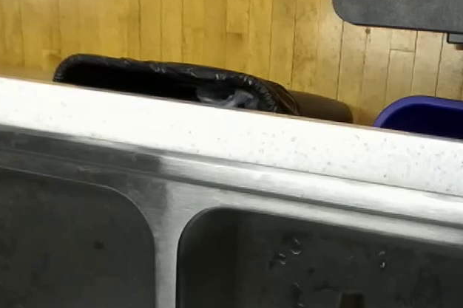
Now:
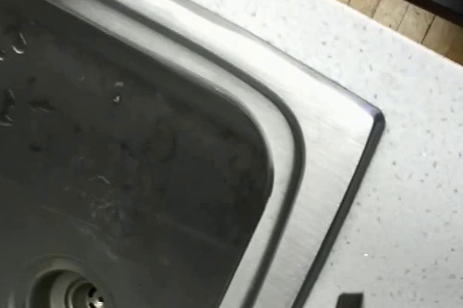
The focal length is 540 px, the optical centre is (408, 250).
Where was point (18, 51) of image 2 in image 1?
[295, 252]
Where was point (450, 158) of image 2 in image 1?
out of view
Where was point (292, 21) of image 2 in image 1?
out of view
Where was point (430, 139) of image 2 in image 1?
out of view
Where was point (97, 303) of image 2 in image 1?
out of view
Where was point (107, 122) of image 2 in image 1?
[379, 285]
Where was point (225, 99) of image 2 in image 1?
out of view
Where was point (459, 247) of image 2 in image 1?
out of view
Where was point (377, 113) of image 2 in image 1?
out of view
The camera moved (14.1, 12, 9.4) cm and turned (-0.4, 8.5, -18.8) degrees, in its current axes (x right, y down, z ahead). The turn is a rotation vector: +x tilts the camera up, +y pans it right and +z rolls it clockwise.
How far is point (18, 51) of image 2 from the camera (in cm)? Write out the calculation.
Same point in image 1: (295, 252)
Lens distortion: small
Without the rotation = (295, 252) rotated by (0.4, -8.5, 18.8) degrees = (216, 197)
Parallax in x = 216 − 18 = 198 px
Pixels from centre = 216 − 408 = -192 px
Depth = (focal length × move right − pixels from centre × move ahead) ÷ parallax = (540 × 14.1 − (-192) × 9.4) ÷ 198 = (7614 − (-1804.8)) ÷ 198 = 9418.8 ÷ 198 = 47.6 cm
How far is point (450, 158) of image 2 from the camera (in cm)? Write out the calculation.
Same point in image 1: out of view, so can't triangulate
Depth by eye ≈ 31.5 cm
